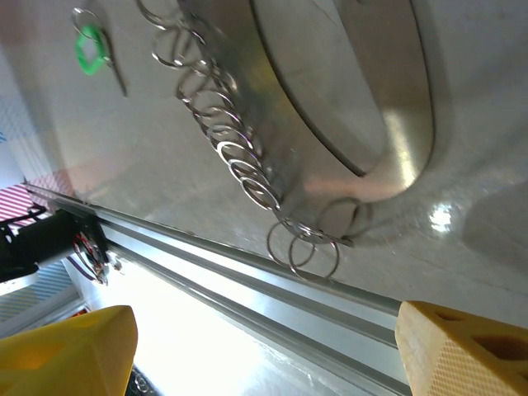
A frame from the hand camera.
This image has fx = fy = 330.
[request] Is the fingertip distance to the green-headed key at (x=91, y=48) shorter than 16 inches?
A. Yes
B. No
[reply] A. Yes
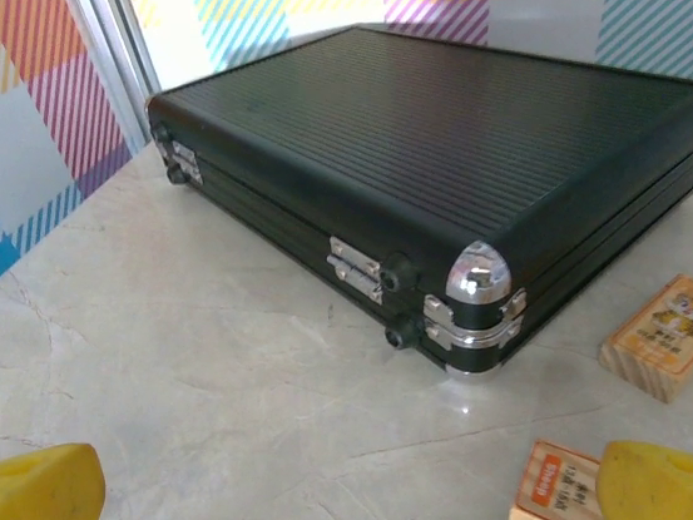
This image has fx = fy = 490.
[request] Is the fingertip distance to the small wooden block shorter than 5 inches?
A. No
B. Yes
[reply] B. Yes
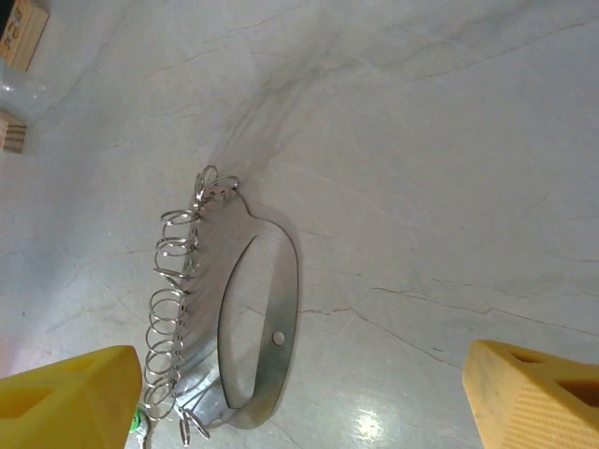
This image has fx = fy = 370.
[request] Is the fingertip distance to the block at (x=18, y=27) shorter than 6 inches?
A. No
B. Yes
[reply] A. No
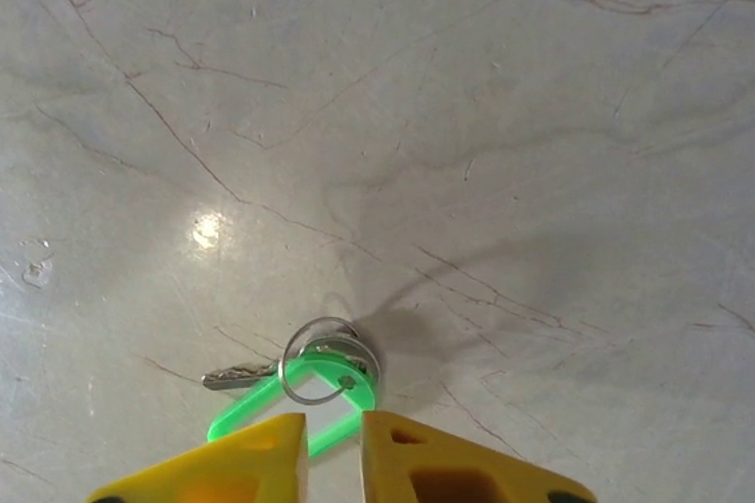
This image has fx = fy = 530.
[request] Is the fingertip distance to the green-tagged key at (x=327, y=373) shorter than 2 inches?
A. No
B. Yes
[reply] B. Yes
